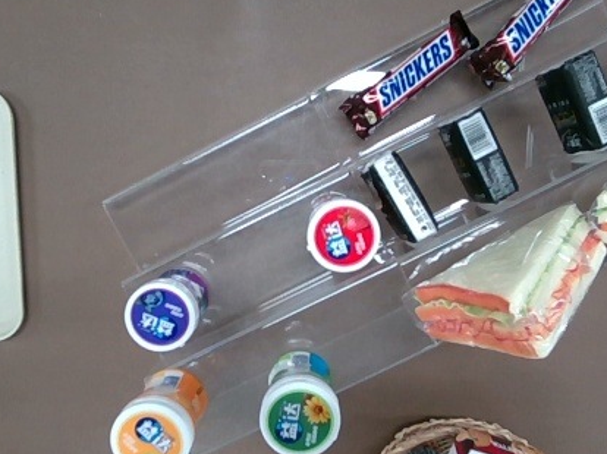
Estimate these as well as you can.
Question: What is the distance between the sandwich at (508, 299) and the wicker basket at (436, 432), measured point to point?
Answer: Roughly 26.3 centimetres

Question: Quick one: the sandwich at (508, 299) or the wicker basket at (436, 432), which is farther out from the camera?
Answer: The wicker basket

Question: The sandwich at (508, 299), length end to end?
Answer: Roughly 13.8 centimetres

